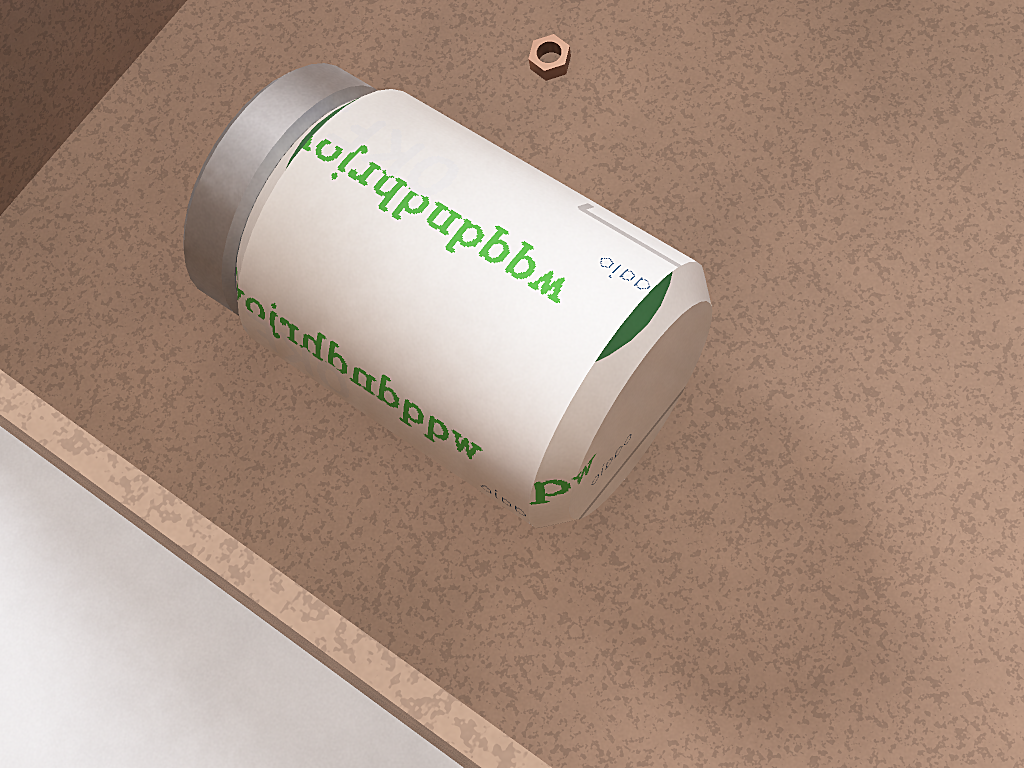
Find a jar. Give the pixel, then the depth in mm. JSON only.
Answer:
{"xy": [447, 289], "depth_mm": 296}

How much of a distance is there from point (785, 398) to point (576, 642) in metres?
0.075

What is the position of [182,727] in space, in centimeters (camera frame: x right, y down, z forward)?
(-7.5, 7.8, 34.0)

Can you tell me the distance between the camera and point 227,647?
1.132ft

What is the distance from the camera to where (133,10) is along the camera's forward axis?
391mm

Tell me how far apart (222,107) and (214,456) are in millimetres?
97

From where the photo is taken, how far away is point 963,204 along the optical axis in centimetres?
36.0

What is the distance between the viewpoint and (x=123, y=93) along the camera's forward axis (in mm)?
399

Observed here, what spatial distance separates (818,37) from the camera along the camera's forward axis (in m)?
0.381

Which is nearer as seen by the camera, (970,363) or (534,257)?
(534,257)

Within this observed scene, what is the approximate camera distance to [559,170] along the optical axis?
1.233 ft

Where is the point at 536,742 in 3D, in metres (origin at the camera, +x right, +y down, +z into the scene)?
(0.005, 0.078, 0.327)

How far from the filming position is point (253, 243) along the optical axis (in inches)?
12.27

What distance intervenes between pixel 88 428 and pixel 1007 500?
8.55 inches

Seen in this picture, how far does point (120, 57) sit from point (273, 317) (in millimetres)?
120

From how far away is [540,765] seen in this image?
16.1cm

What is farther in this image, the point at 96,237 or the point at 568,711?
the point at 96,237

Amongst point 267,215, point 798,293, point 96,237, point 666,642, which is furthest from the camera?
point 96,237
